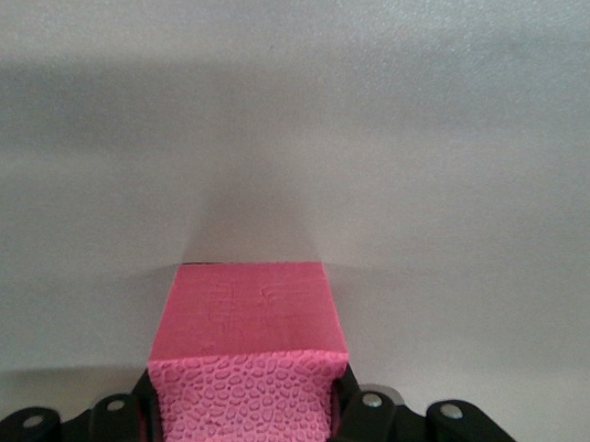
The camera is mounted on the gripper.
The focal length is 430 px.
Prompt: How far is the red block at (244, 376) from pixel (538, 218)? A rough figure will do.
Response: 13 cm

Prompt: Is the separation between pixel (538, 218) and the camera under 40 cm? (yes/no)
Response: yes

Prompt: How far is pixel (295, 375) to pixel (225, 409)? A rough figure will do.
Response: 2 cm

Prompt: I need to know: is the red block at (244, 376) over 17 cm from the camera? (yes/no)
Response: no

